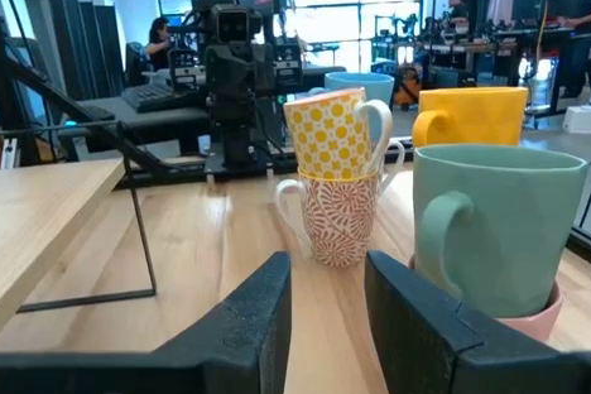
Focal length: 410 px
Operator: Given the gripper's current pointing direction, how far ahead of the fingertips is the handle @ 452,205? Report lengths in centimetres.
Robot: 10.6 centimetres
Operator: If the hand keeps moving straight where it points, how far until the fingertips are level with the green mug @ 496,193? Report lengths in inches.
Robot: 4.1 inches
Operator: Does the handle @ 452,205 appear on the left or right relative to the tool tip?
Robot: Right
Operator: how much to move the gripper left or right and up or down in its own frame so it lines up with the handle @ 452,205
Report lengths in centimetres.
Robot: Right 7.2 centimetres, then down 2.4 centimetres
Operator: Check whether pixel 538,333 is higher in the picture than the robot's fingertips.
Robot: No
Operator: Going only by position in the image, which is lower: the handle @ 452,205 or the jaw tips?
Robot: The jaw tips
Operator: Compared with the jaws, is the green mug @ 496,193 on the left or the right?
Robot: Right
